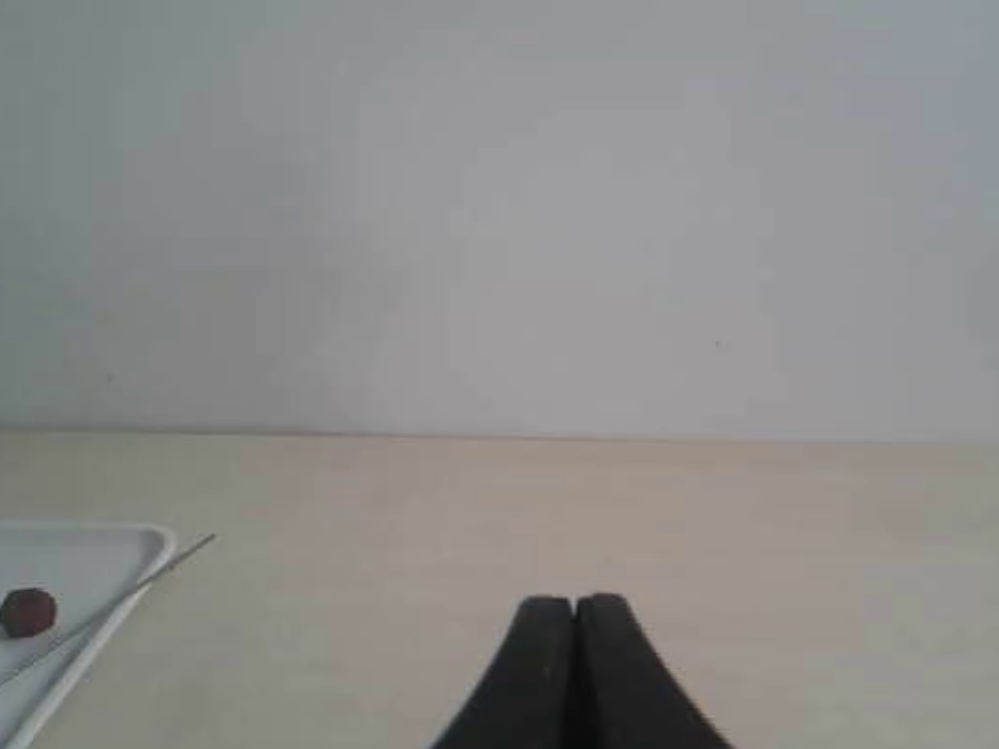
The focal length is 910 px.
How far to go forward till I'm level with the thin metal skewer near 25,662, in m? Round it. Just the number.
0.27
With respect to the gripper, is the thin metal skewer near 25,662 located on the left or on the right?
left
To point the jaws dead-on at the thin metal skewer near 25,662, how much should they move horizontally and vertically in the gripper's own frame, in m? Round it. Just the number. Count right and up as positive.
(-0.25, -0.19)
